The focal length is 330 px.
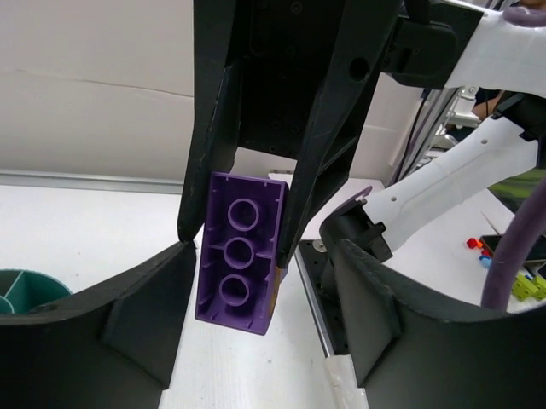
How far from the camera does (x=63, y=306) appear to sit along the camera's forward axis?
0.251ft

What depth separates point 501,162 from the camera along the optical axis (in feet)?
1.204

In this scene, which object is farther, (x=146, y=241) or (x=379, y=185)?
(x=379, y=185)

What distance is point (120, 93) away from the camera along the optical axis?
539mm

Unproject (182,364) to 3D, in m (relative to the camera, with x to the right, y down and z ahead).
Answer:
(-0.104, 0.175, 0.374)

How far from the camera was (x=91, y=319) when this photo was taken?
68 millimetres

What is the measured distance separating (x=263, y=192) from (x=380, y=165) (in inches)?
27.38

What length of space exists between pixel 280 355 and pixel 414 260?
0.326 m

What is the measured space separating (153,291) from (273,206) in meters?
0.055

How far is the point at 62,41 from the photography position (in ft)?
1.563

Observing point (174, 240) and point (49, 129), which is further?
point (49, 129)

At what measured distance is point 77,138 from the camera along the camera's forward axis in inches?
22.36

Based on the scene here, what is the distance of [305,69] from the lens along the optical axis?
0.512 ft

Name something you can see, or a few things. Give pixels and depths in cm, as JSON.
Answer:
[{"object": "bowl", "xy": [34, 285], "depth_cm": 32.1}]

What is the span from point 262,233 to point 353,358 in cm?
5.6

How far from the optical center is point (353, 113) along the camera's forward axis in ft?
0.517

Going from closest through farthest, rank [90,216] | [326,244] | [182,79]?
[326,244] < [90,216] < [182,79]

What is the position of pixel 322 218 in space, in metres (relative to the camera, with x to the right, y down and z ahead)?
(0.090, 0.018, 0.636)
